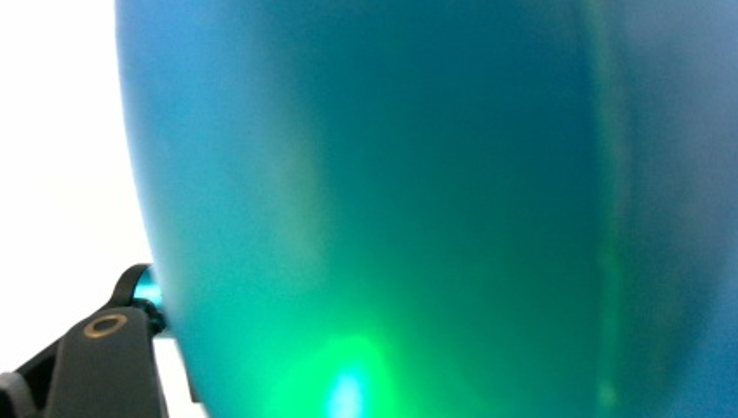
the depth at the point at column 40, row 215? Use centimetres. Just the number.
19.4
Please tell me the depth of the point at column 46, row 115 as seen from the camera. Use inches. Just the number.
8.6
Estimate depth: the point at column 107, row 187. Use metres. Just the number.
0.201
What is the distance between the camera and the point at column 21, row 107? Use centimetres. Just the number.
22.1
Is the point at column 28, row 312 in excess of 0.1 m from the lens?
Yes.
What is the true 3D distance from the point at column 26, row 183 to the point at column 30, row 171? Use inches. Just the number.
0.3
